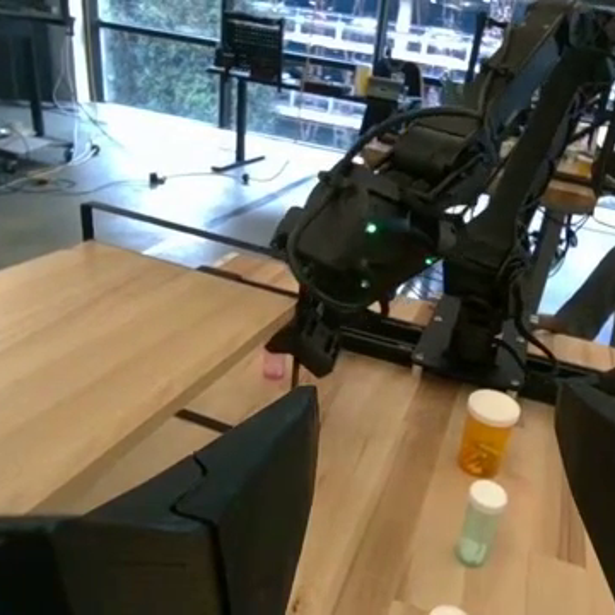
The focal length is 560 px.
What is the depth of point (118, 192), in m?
3.44
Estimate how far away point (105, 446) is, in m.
0.26
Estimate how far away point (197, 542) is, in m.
0.06
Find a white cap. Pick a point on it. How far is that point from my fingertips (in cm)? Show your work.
Where the fingertips would meet: pixel (437, 409), depth ≈ 11.0 cm
White cap: pixel (492, 407), depth ≈ 47.7 cm
Forward = object depth - fingertip depth = 47.7 - 11.0 = 36.7 cm
Right of the fingertips ≈ 8.2 cm
Down from the fingertips ≈ 6.3 cm
Total distance = √(forward² + right² + down²) = √(36.7² + 8.2² + 6.3²) = 38.1 cm
